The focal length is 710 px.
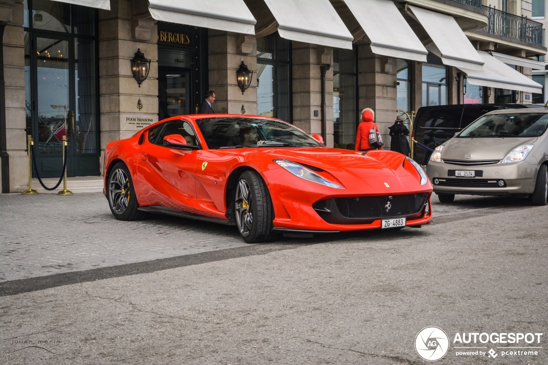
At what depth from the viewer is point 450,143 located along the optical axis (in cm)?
1189

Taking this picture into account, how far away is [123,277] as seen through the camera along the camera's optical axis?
18.7ft

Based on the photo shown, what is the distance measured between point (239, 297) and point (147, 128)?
5.13 m

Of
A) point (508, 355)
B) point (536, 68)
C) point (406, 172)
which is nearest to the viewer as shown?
point (508, 355)

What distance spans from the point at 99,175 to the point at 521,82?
60.8 ft

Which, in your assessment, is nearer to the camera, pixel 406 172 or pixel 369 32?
pixel 406 172

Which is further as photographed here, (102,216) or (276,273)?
(102,216)

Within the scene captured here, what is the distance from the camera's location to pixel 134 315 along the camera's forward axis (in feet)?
14.6

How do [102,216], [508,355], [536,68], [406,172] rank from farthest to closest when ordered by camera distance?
1. [536,68]
2. [102,216]
3. [406,172]
4. [508,355]

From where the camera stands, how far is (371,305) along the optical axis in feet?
15.1

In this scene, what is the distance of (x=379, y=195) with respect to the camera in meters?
7.26

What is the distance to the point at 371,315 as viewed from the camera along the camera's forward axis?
4355 millimetres

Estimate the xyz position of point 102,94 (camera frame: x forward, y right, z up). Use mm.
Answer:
(17062, -4153, 2131)

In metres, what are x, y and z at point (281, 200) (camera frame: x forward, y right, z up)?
(7.13, 0.08, -0.19)

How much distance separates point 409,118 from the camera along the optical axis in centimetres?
2511

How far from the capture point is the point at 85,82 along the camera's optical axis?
55.9 feet

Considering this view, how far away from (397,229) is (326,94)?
49.0ft

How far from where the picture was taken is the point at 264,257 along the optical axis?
653cm

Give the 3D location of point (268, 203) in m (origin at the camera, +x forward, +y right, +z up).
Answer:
(7.25, -0.05, -0.21)

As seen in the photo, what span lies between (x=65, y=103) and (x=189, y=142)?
8959 millimetres

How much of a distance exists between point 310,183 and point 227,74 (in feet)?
41.7

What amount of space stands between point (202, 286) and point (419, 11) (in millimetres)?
20689
